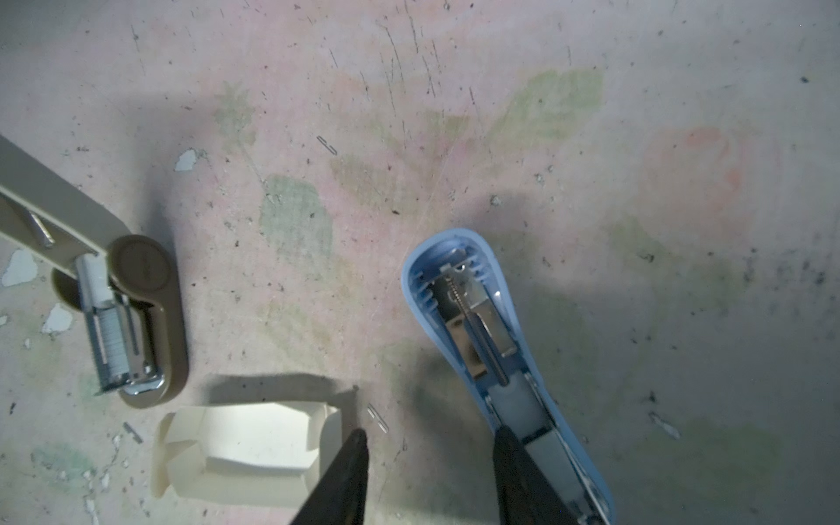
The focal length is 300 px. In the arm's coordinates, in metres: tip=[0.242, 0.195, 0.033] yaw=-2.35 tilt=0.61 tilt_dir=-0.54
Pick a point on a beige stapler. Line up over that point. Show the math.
Beige stapler: at (115, 272)
Where the gripper would land: (433, 419)
Error right in the picture ≈ -0.118 m
Error up in the picture ≈ 0.054 m
Picture right, in the arm's axes = (cos(yaw), sin(yaw)) = (cos(-2.35), sin(-2.35)) = (-0.703, -0.711)
Picture up, in the arm's axes = (-sin(yaw), cos(yaw)) = (0.711, -0.703)
Move = error right · picture right + error up · picture up = -0.118 · (-0.703, -0.711) + 0.054 · (0.711, -0.703) = (0.121, 0.046) m
New position = tip + move = (0.242, 0.195) + (0.121, 0.046) = (0.363, 0.241) m
Distance to move = √(0.121² + 0.046²) = 0.129 m
Lined up before the move (within 0.02 m)? 0.129 ≥ 0.02, so no
